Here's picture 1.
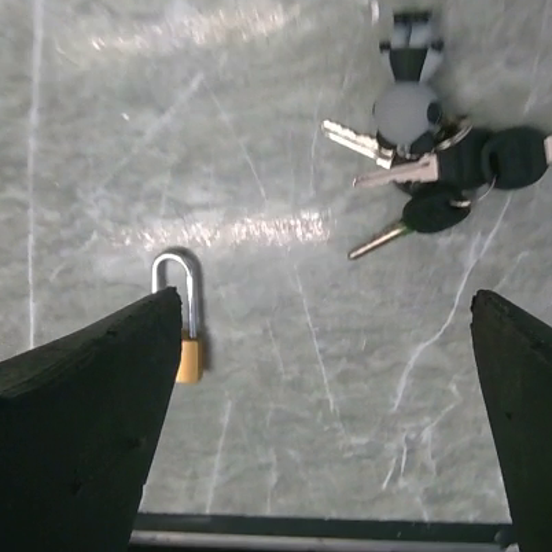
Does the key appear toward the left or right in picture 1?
right
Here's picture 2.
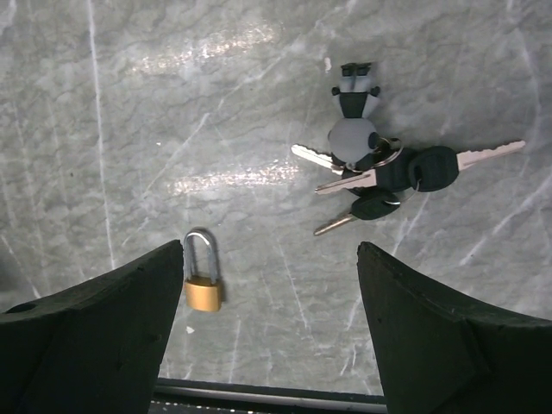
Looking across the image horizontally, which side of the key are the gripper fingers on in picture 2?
left
